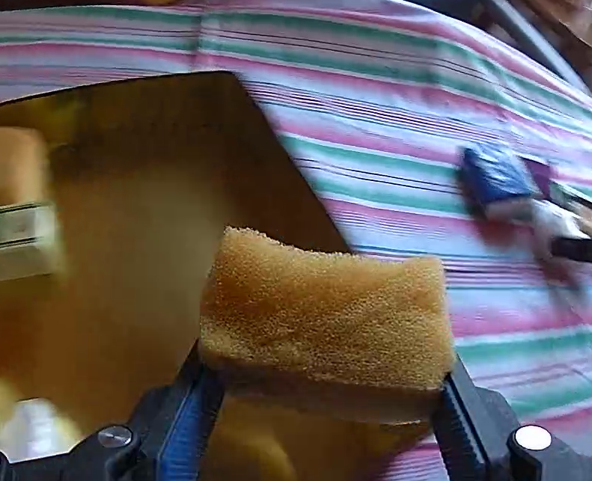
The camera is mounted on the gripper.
(1) How much is the distance from the surface at (278,224) to the surface at (98,455)?
Solution: Approx. 24.3 centimeters.
(2) Depth estimate for the surface at (230,197), please.
Solution: Approx. 32.2 centimeters.
(3) Depth check: which is nearer the camera, the surface at (144,116) or the surface at (93,445)?
Solution: The surface at (93,445).
